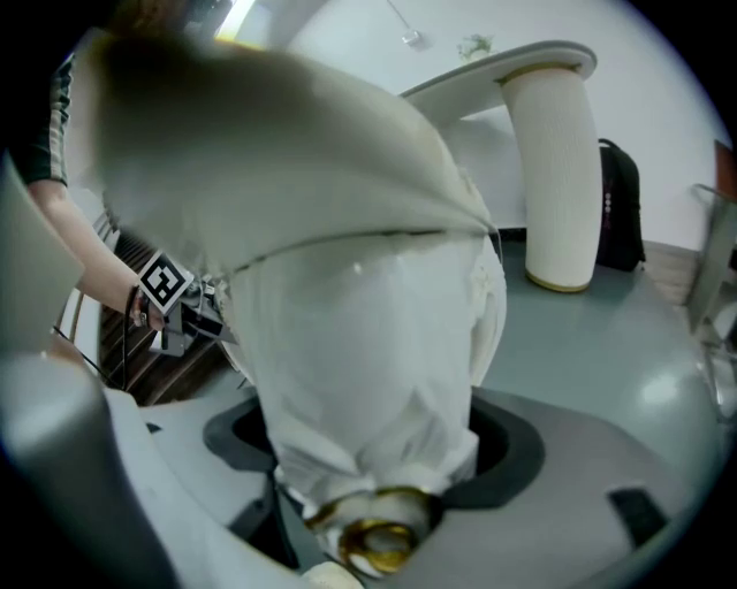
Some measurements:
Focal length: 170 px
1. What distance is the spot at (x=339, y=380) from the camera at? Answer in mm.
Estimated at 65 mm.
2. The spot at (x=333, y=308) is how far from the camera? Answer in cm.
Roughly 6.8 cm.
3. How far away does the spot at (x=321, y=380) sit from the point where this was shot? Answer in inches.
Close to 2.6 in.
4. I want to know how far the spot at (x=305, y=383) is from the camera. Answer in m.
0.066 m from the camera.
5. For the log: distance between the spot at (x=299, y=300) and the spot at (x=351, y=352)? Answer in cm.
~3.0 cm
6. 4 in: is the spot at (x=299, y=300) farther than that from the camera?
No
